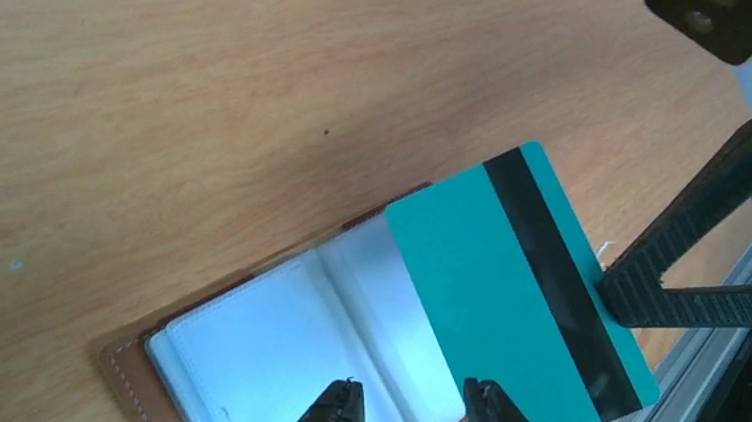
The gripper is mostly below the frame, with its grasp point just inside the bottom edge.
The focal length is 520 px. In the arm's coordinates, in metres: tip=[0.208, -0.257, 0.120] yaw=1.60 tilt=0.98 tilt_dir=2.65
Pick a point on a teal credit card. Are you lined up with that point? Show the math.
Teal credit card: at (499, 257)
Going straight down, the gripper lands at: (233, 410)
Gap right in the picture ≈ 0.050 m
Gap up in the picture ≈ 0.045 m
Picture right, in the arm's axes = (cos(yaw), sin(yaw)) = (cos(1.60), sin(1.60)) = (-0.029, 1.000)
Picture up, in the arm's axes = (-sin(yaw), cos(yaw)) = (-1.000, -0.029)
Move = gap right × picture right + gap up × picture up = 0.050 × (-0.029, 1.000) + 0.045 × (-1.000, -0.029) = (-0.046, 0.049) m
Goal = tip + move = (0.208, -0.257) + (-0.046, 0.049) = (0.162, -0.208) m
Distance to move = √((-0.046)² + 0.049²) = 0.067 m
Lined up (within 0.02 m)? 0.067 ≥ 0.02, so no
